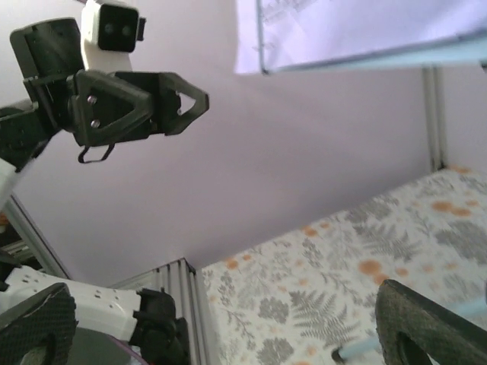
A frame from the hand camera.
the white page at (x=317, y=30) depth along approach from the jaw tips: 14.3 cm
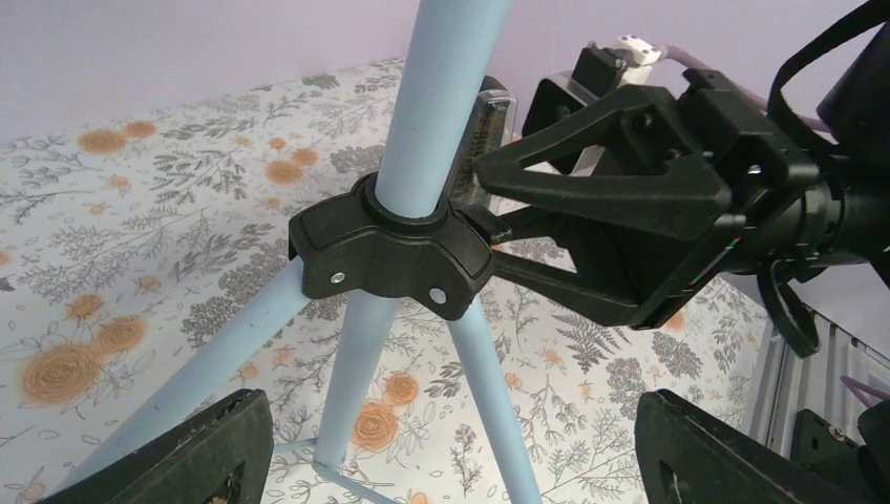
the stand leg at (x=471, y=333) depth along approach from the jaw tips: 5.5 cm
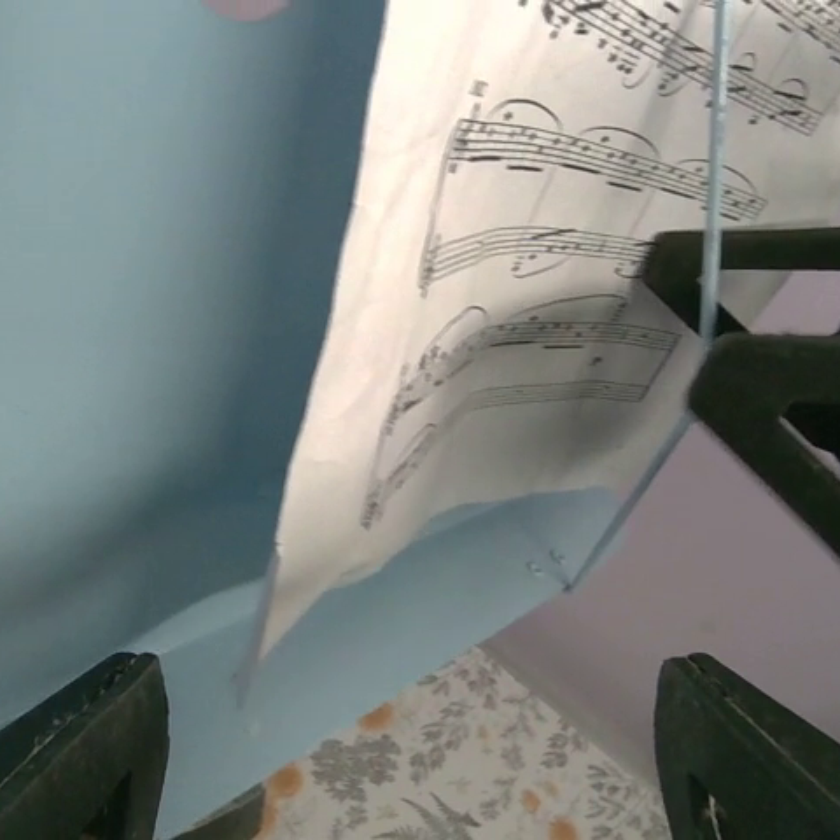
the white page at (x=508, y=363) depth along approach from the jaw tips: 10.5 cm
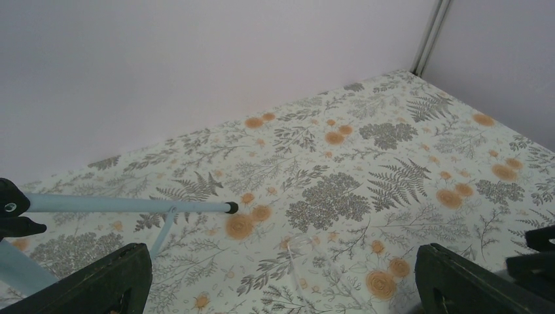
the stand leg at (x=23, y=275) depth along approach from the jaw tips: 7.2 cm
